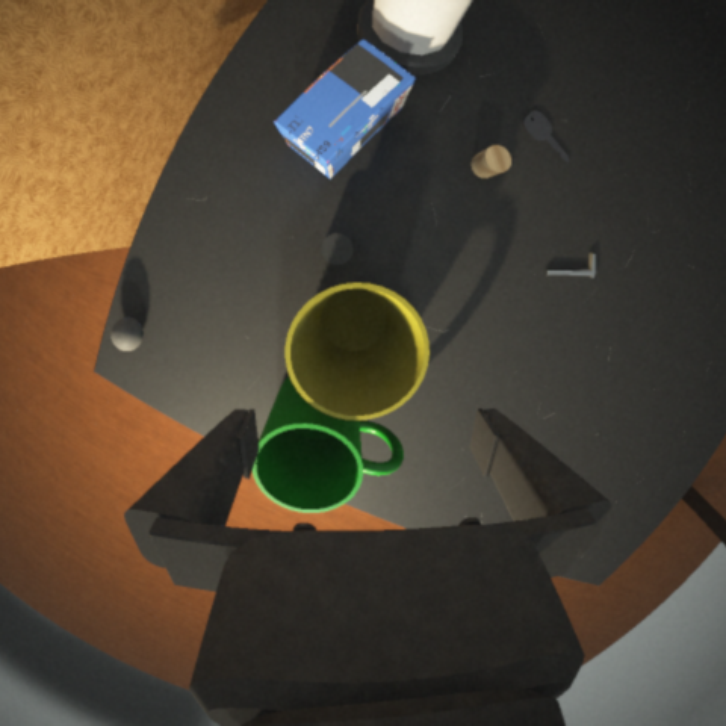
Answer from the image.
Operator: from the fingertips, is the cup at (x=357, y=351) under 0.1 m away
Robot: No
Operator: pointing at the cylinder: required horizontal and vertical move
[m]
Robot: right 0.105, up 0.129
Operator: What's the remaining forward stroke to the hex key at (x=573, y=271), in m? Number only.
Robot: 0.184
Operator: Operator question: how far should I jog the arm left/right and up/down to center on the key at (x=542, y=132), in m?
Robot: right 0.170, up 0.174
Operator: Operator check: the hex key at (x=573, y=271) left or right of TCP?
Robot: right
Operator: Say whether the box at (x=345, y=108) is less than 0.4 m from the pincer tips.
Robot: Yes
